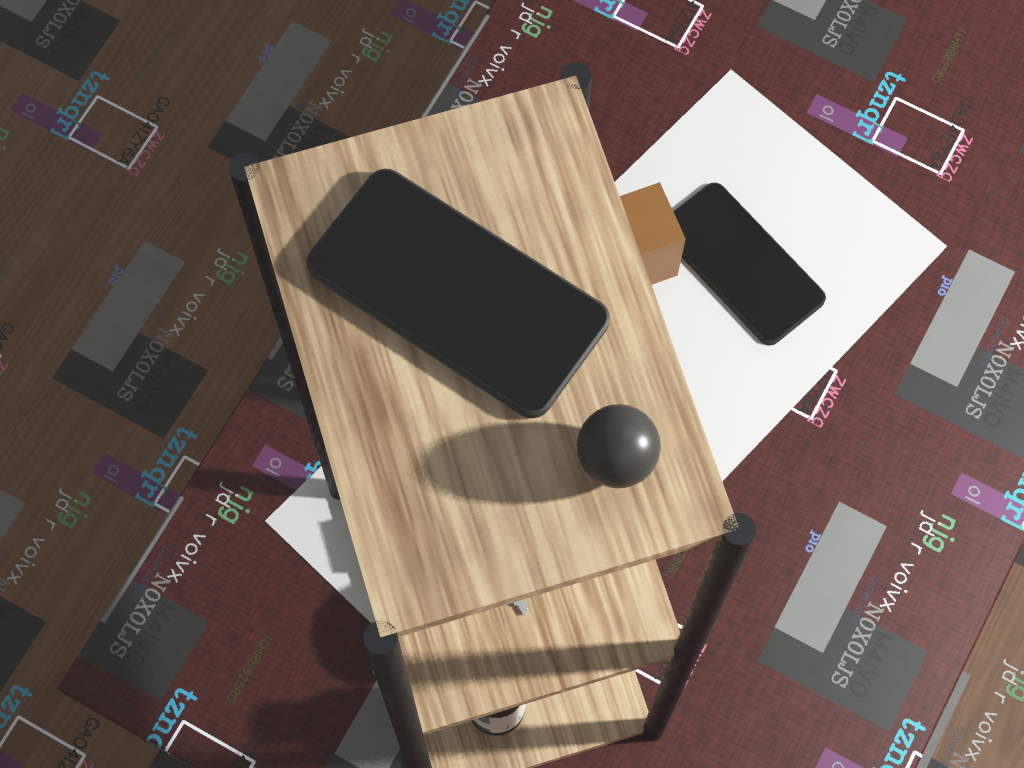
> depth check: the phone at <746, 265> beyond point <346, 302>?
Yes
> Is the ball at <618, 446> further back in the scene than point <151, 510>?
No
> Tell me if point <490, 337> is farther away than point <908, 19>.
No
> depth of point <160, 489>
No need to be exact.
2.5 m
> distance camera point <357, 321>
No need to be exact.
1.0 m
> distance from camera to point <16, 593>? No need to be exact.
2.4 m
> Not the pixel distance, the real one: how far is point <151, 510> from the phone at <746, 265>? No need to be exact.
1.0 m
